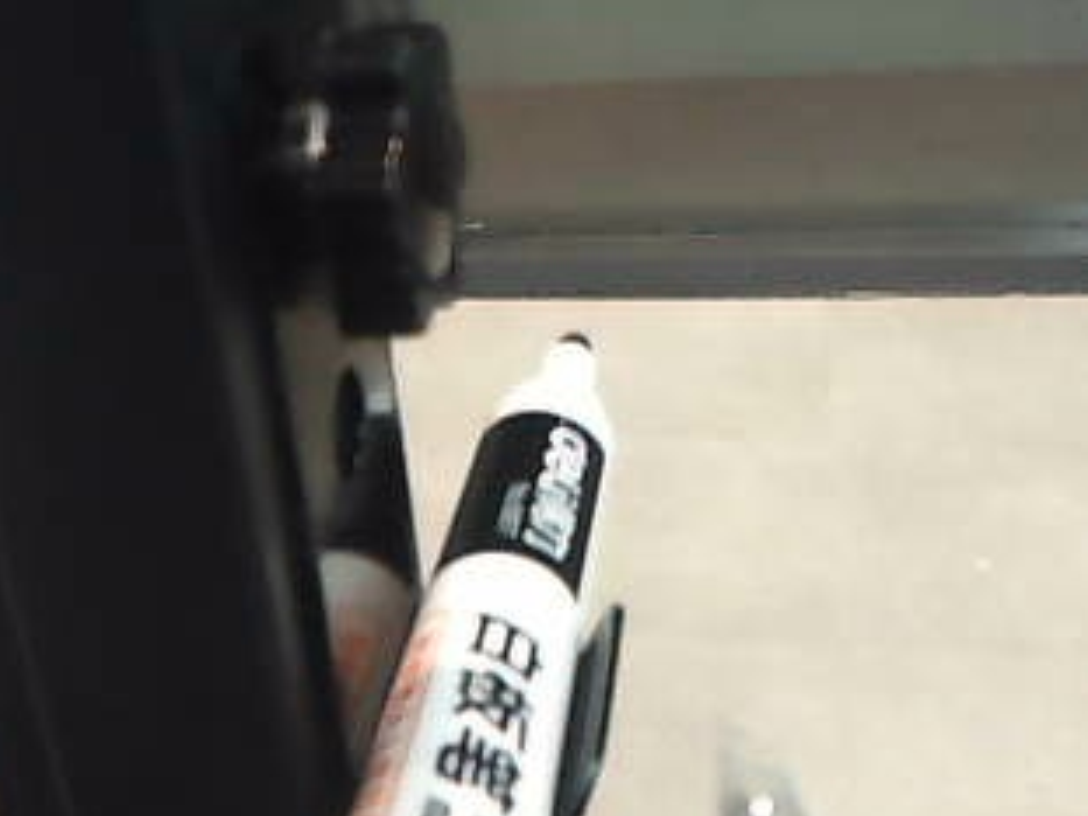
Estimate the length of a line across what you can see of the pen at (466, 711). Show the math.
Physical size ≈ 1.8 cm
Edges: (394, 687), (599, 755)
Size in the image = sqrt((599 - 394)^2 + (755 - 687)^2) = 216 px
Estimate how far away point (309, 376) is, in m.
0.11
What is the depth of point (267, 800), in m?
0.12
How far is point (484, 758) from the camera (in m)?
0.12
